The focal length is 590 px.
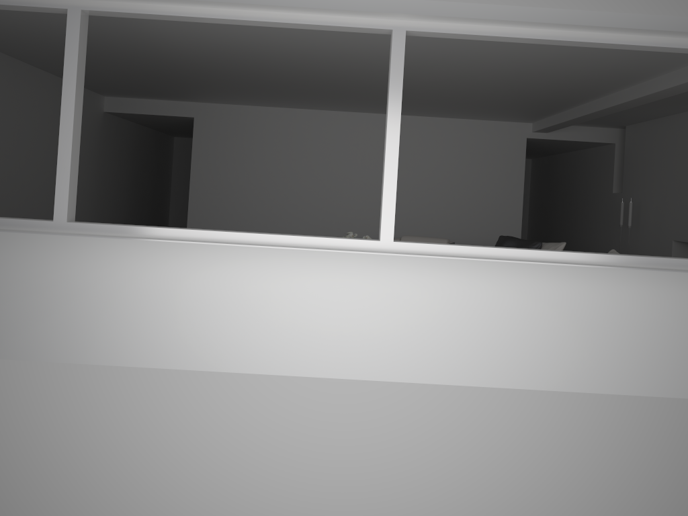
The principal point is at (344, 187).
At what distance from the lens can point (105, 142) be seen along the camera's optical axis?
9348mm

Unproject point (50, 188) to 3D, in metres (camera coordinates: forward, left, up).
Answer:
(7.64, 3.79, -0.02)

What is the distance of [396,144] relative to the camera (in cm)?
355

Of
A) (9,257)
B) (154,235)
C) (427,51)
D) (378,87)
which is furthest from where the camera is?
(378,87)

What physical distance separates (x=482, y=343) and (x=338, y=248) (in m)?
1.19

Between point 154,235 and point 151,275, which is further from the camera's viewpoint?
point 151,275

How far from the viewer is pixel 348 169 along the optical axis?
9230 millimetres

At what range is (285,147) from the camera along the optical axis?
9.22 metres

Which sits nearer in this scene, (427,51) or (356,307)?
(356,307)

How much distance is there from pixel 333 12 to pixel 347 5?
1.39 ft

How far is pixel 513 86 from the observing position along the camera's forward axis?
650 centimetres

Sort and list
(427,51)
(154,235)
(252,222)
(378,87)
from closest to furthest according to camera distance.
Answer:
(154,235), (427,51), (378,87), (252,222)

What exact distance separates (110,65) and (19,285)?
356cm

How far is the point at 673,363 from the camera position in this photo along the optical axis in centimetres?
387

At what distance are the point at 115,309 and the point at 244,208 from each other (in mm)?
5396

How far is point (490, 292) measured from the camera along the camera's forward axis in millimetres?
3859

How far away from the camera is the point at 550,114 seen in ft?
27.3

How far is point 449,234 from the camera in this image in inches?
363

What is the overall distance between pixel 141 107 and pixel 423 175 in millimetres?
4522

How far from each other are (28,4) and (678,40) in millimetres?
3910

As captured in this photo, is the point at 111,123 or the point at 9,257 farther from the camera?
the point at 111,123

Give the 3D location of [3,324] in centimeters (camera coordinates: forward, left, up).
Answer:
(382, 220, -88)

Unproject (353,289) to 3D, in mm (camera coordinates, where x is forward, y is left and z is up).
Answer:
(3848, -59, -669)
